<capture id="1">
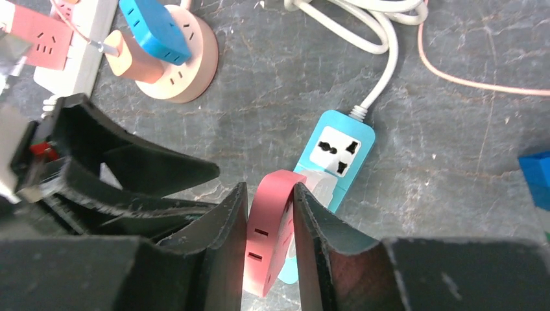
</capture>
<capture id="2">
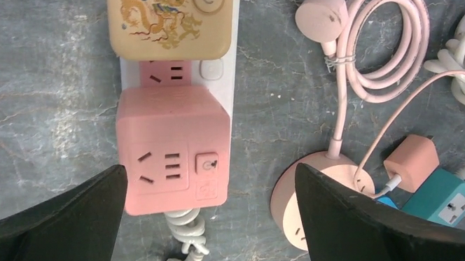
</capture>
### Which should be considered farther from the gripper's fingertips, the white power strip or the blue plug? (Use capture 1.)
The white power strip

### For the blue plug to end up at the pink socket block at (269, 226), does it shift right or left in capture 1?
Right

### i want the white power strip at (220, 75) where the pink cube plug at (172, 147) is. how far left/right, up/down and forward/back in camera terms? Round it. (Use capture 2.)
Left by 3cm, down by 5cm, back by 5cm

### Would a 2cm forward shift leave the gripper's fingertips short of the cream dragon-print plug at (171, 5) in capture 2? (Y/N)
Y

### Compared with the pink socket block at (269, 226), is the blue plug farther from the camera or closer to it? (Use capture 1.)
Farther

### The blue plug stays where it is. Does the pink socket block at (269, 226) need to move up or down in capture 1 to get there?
Up

